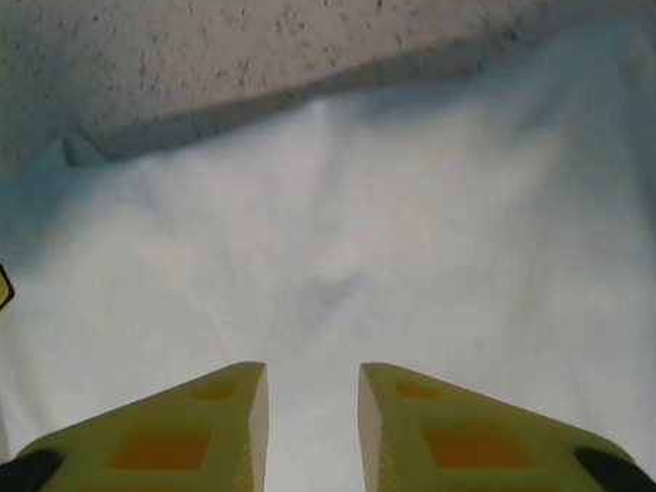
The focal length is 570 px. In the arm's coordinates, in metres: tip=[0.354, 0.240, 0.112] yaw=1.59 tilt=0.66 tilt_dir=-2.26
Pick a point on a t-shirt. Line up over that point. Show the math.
T-shirt: at (449, 216)
Spot straight below the gripper: (473, 273)
Offset right in the image ≈ -0.008 m
Offset up in the image ≈ 0.017 m
Image right, in the arm's axes = (cos(yaw), sin(yaw)) = (cos(1.59), sin(1.59)) = (-0.019, 1.000)
Image up, in the arm's axes = (-sin(yaw), cos(yaw)) = (-1.000, -0.019)
Move = offset right * image right + offset up * image up = -0.008 * (-0.019, 1.000) + 0.017 * (-1.000, -0.019) = (-0.017, -0.008) m
New position = tip + move = (0.354, 0.240) + (-0.017, -0.008) = (0.337, 0.232) m
Length of the move = sqrt((-0.017)^2 + (-0.008)^2) = 0.019 m
Already lined up (within 0.02 m)? 0.019 < 0.02, so yes
